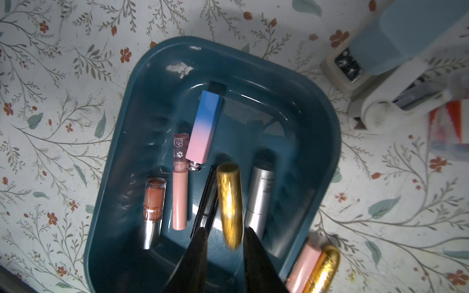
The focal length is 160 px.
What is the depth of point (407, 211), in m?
0.16
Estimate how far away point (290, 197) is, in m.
0.16
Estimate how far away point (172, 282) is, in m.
0.06
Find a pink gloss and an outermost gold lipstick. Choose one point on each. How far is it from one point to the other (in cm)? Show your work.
Pink gloss: at (181, 137), depth ~ 17.9 cm
Outermost gold lipstick: at (230, 209), depth ~ 14.6 cm
Gap in the image plane ~ 8.0 cm
Depth gap = 17.9 - 14.6 = 3.3 cm
Distance = sqrt(gap in the image plane**2 + depth gap**2) = sqrt(8.0**2 + 3.3**2) = 8.7 cm
